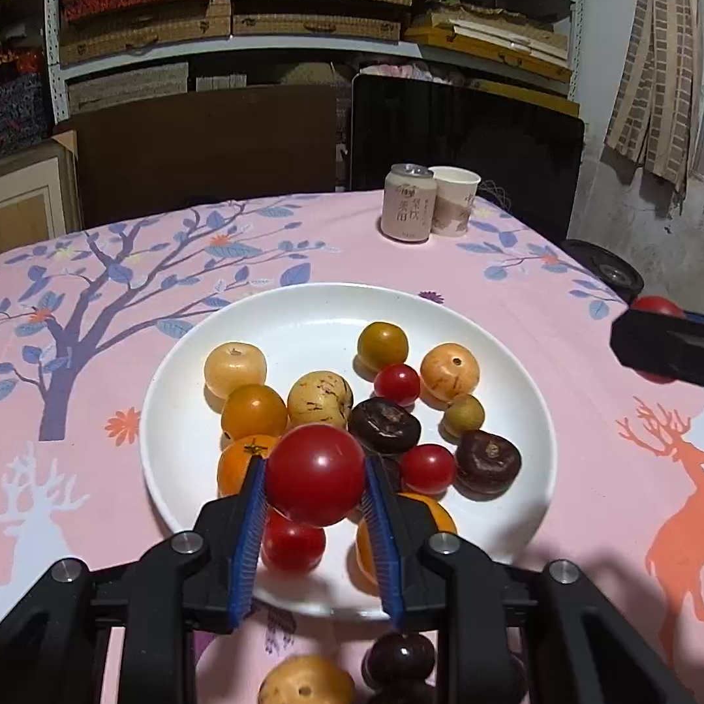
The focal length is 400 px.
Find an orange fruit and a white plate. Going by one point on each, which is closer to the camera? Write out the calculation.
Orange fruit: at (234, 459), depth ≈ 19.2 cm
White plate: at (306, 326), depth ≈ 32.3 cm
Depths: 19.2 < 32.3
Closer to the camera: orange fruit
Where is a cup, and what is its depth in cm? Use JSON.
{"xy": [455, 184], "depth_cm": 44.7}
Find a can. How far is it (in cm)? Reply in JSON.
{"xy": [408, 205], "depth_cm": 44.9}
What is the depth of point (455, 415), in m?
0.24
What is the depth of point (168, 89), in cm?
97.0
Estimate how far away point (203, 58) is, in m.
0.94
